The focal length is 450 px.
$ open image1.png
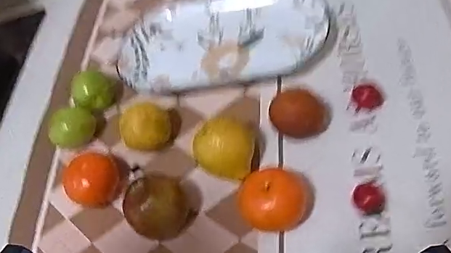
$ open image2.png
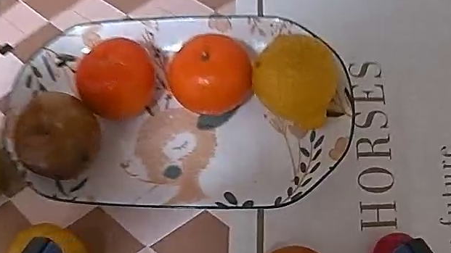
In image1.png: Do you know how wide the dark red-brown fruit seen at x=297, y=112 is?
62 millimetres.
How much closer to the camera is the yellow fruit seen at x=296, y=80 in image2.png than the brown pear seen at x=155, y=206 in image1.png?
114 millimetres.
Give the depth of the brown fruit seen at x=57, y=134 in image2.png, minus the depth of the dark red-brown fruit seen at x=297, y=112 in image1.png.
-149 millimetres.
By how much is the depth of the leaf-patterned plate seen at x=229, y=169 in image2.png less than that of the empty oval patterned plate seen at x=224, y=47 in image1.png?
236 millimetres.
